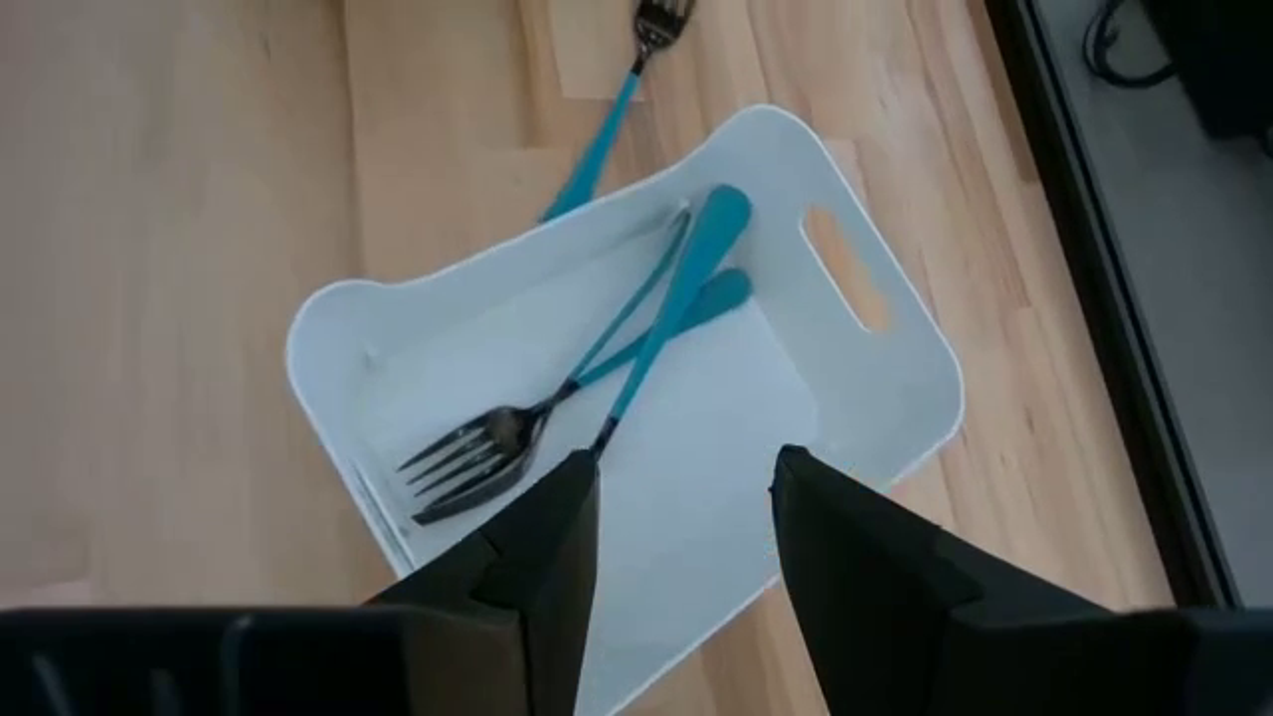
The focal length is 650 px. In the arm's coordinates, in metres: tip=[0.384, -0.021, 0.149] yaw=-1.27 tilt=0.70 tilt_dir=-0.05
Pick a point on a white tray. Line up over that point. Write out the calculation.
White tray: pixel (874, 378)
Spot straight below the gripper: (545, 518)
Offset right in the image ≈ 0.125 m
Offset up in the image ≈ 0.056 m
Image right, in the arm's axes = (cos(yaw), sin(yaw)) = (cos(-1.27), sin(-1.27)) = (0.296, -0.955)
Image up, in the arm's axes = (-sin(yaw), cos(yaw)) = (0.955, 0.296)
Move = offset right × image right + offset up × image up = 0.125 × (0.296, -0.955) + 0.056 × (0.955, 0.296) = (0.090, -0.103) m
Target = tip + move = (0.384, -0.021) + (0.090, -0.103) = (0.474, -0.124) m
Length of the move = √(0.090² + (-0.103)²) = 0.137 m
Already lined up (within 0.02 m)? 0.137 ≥ 0.02, so no
